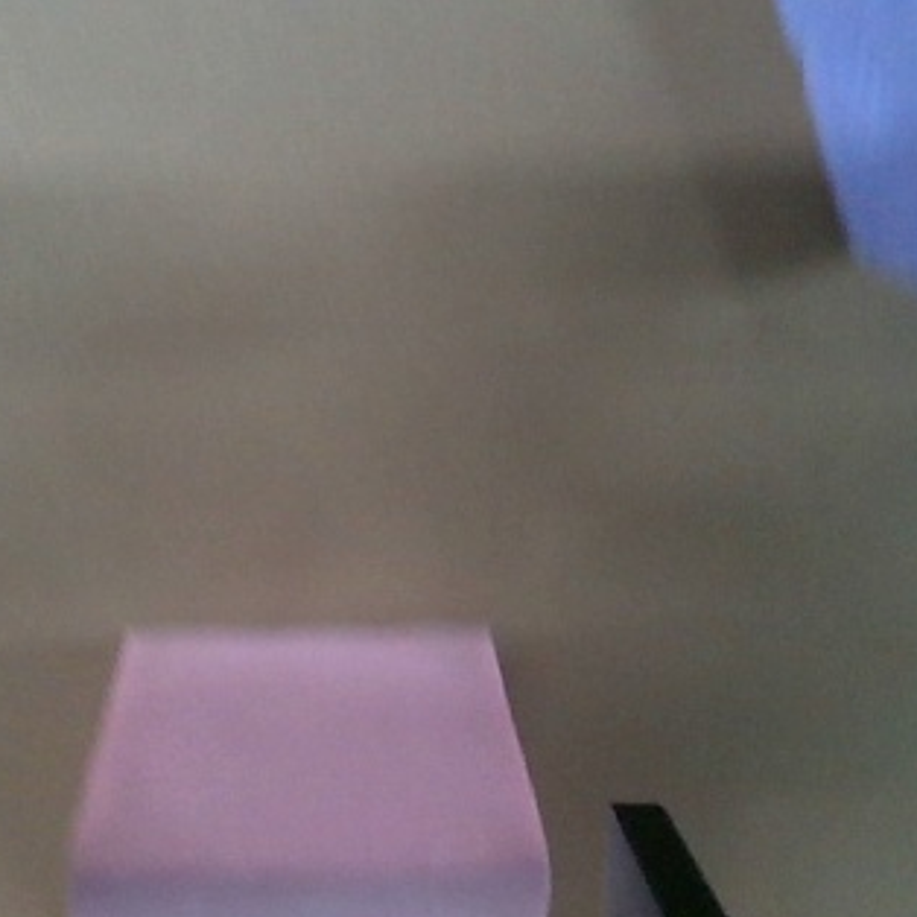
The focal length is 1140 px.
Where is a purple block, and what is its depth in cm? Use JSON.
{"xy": [313, 883], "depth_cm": 13.6}
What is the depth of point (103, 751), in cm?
16.2
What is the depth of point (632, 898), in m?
0.135
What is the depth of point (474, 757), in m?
0.161
